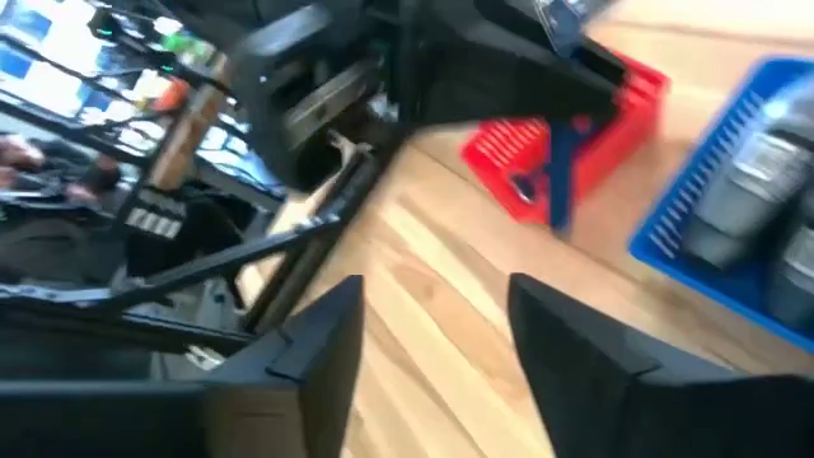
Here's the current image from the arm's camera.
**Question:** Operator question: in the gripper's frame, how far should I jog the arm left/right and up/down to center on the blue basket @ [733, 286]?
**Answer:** Right by 19.8 cm and down by 7.2 cm

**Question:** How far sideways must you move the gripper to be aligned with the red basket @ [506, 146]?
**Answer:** Right by 9.2 cm

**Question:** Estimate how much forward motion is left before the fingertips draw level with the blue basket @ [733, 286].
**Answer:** 13.7 cm

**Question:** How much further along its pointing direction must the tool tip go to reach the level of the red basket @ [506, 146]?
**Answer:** 32.8 cm

